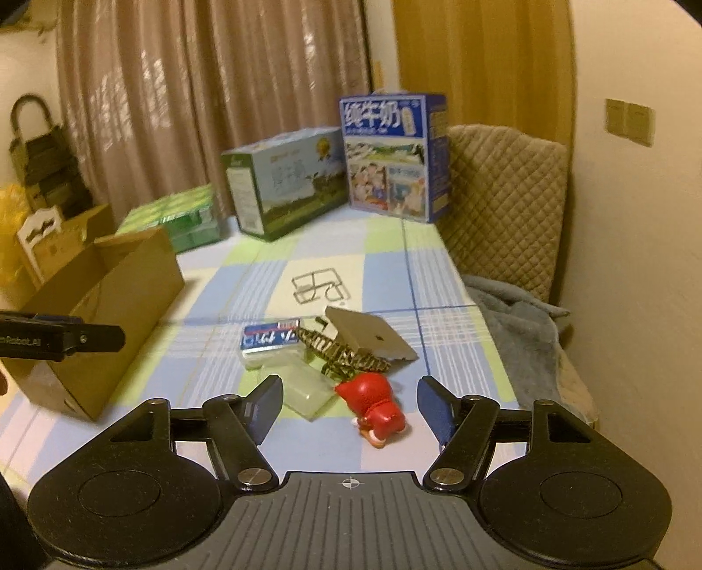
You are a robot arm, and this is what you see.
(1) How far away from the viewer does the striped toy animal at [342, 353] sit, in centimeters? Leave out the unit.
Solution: 36.0
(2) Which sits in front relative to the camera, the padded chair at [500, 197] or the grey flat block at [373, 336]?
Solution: grey flat block
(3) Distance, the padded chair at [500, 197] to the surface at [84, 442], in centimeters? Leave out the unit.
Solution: 96.3
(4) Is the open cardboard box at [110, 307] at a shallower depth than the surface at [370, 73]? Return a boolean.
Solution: True
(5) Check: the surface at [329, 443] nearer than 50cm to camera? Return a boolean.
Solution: True
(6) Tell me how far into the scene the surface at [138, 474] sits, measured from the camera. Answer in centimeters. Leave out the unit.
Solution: 5.0
